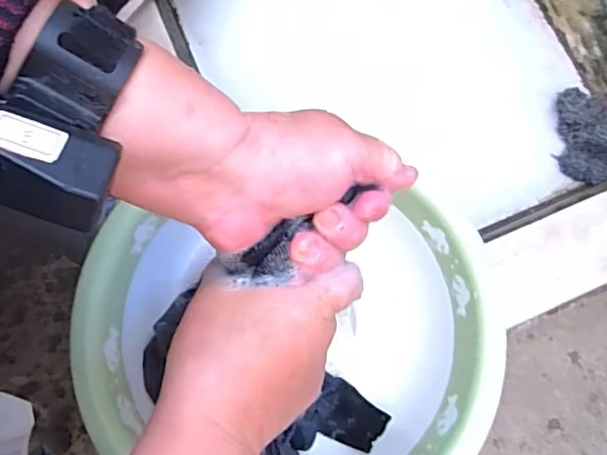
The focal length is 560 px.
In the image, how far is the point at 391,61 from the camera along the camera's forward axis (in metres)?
0.842

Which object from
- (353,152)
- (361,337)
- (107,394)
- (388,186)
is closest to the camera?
(353,152)

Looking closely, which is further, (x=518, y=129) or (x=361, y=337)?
(x=518, y=129)

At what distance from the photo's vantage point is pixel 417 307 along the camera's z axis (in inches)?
22.64

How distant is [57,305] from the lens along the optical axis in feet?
2.297

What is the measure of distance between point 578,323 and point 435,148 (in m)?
0.302

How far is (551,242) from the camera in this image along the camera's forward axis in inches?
24.60

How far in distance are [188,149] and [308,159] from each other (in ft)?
0.180

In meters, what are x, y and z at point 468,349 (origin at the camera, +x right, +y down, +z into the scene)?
(0.147, 0.109, 0.511)

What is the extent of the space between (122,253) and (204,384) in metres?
0.273

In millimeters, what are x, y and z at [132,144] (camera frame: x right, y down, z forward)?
(-71, -35, 233)

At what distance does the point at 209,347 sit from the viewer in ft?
0.887

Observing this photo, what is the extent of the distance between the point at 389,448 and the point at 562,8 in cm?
64.1

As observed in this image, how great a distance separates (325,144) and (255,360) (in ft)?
0.351

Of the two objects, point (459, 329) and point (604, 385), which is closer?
point (459, 329)

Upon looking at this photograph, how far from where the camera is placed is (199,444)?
252 millimetres

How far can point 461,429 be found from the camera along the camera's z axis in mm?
481

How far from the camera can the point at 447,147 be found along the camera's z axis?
0.809 meters

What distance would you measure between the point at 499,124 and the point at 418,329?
37.7 cm

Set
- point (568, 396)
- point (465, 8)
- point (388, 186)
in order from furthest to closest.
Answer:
point (465, 8)
point (568, 396)
point (388, 186)

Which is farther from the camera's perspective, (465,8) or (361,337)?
(465,8)

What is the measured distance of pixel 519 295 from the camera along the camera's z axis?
619mm

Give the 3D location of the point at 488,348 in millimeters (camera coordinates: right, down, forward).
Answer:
(166, 109, 514)
